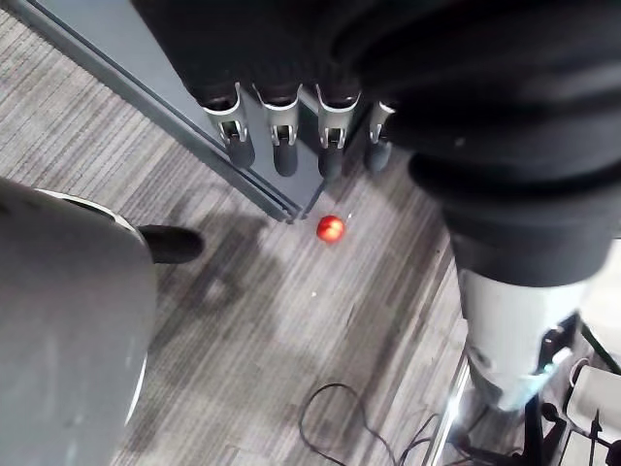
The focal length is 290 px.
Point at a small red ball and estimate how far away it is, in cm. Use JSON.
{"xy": [331, 228], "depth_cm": 64.4}
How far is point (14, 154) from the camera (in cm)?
46.3
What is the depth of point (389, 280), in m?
0.768
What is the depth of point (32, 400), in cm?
12.0
